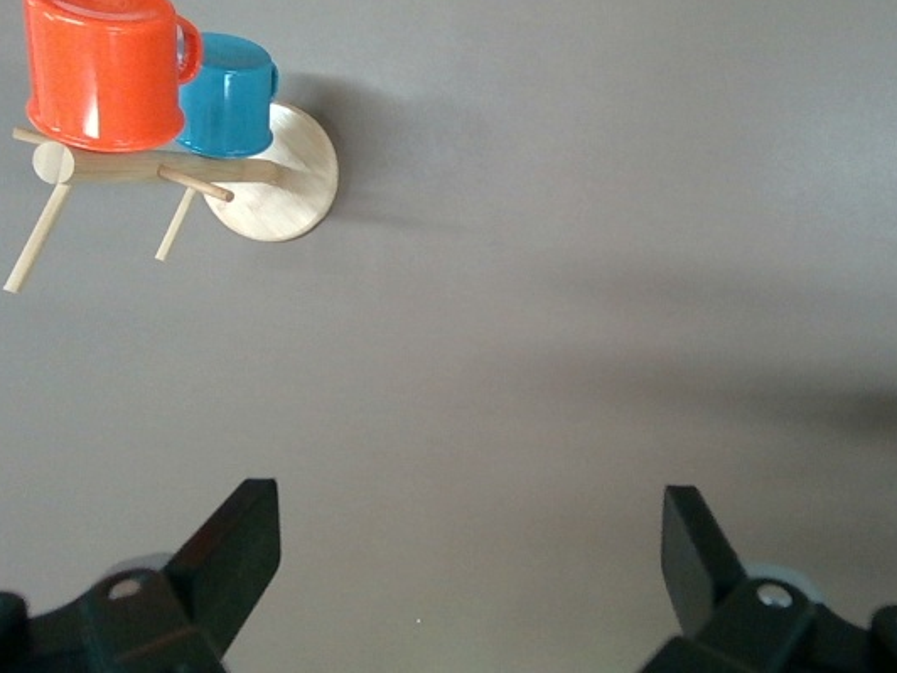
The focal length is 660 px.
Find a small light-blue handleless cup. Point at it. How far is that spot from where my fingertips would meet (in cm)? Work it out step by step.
Where the fingertips would meet: at (471, 522), depth ≈ 16.4 cm
Small light-blue handleless cup: at (225, 100), depth ≈ 46.1 cm
Forward = object depth - fingertip depth = 46.1 - 16.4 = 29.7 cm
Right of the fingertips ≈ -19.4 cm
Down from the fingertips ≈ -18.6 cm
Distance = sqrt(forward^2 + right^2 + down^2) = sqrt(29.7^2 + (-19.4)^2 + (-18.6)^2) = 40.1 cm
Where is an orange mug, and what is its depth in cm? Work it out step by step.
Location: (108, 69)
Edge pixels: (29, 62), (199, 62)
Apparent size = 199 - 29 = 170 px
Actual size ≈ 8.7 cm
Distance = focal length * actual size / apparent size = 660 * 8.7 / 170 = 33.8 cm
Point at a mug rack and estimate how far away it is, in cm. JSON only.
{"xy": [268, 196], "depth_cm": 61.3}
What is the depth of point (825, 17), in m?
0.593
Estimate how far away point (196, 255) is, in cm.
63.5
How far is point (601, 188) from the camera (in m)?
0.618
